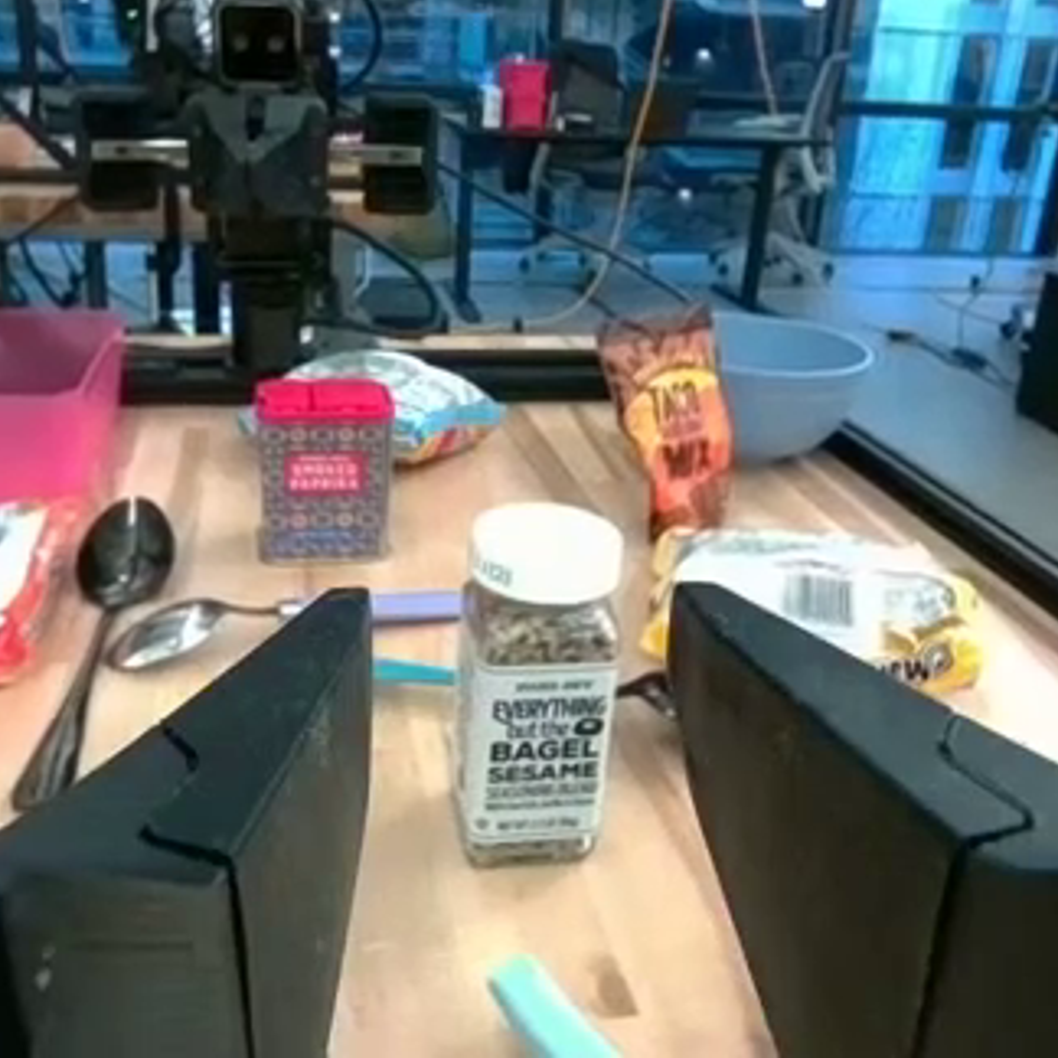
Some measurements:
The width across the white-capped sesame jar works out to 46 mm.
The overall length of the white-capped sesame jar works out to 111 mm.
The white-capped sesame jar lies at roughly 312 mm from the camera.
